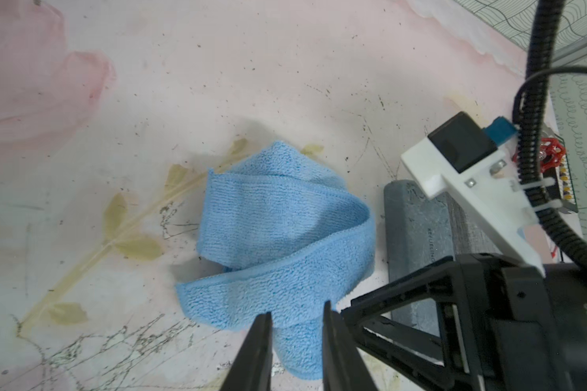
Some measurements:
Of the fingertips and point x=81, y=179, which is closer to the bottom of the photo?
The fingertips are closer to the bottom edge than point x=81, y=179.

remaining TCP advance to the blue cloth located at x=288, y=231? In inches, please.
3.3 inches or so.

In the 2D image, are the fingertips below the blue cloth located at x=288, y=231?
Yes.

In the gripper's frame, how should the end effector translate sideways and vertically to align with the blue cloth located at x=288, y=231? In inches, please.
Move 0.3 inches left and 0.9 inches down.

